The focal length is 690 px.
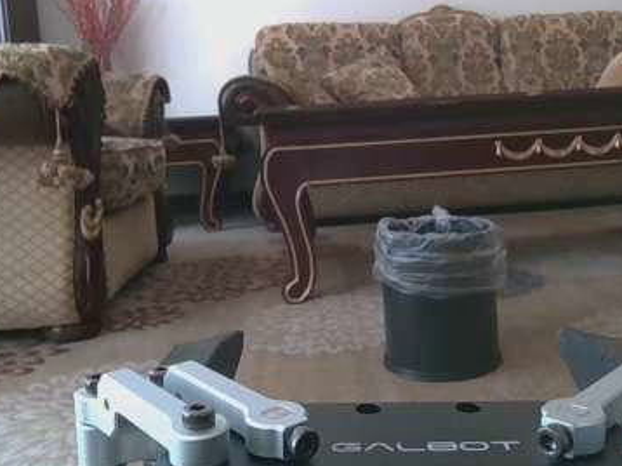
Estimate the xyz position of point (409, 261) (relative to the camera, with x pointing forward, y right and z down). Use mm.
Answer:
(1198, 173, 49)

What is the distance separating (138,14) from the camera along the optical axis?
367.2 centimetres

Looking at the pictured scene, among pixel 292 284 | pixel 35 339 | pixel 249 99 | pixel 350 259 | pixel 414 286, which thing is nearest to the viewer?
pixel 414 286

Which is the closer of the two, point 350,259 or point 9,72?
point 9,72

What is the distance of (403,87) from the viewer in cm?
316.1

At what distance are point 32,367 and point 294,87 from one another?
183.1 cm

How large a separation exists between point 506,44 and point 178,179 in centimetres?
181.2

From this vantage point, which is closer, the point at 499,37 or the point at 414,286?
the point at 414,286

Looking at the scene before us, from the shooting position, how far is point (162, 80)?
241.7cm

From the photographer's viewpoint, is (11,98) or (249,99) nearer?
(11,98)

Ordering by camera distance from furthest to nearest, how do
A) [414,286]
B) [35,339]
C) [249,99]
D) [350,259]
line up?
[249,99] → [350,259] → [35,339] → [414,286]

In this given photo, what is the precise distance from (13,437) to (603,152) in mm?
1490

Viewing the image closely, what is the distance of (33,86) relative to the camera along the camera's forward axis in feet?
4.518

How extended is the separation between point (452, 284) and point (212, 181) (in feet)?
6.385

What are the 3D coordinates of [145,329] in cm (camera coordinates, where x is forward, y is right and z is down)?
(167.9, -39.0, 22.6)

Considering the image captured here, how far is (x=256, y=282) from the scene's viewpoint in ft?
6.767

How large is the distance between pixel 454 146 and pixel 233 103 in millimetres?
1324

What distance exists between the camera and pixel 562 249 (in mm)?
2147

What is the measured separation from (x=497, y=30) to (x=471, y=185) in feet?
3.839

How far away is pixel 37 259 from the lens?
1.560m

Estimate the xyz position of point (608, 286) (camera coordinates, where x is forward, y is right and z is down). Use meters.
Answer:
(1.707, 0.764, 0.136)

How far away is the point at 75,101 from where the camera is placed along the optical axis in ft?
5.013

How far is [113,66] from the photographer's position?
140.78 inches
